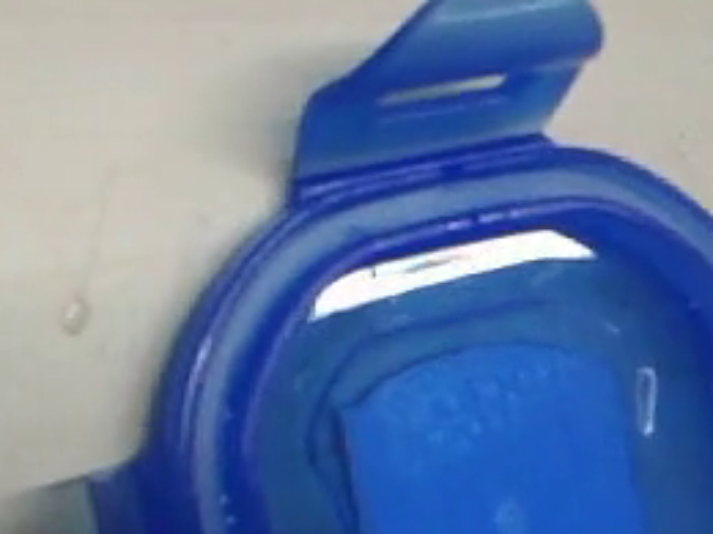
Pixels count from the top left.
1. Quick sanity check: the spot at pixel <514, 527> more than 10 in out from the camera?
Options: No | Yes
No
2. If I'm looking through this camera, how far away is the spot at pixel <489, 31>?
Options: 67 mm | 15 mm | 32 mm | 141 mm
141 mm
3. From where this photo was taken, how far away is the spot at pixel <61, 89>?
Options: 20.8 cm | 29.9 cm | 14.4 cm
14.4 cm
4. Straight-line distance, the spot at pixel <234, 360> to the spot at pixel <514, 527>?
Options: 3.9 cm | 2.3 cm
3.9 cm
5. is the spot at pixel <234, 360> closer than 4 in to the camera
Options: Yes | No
No
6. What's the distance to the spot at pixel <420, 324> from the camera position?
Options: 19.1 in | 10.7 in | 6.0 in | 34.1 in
6.0 in
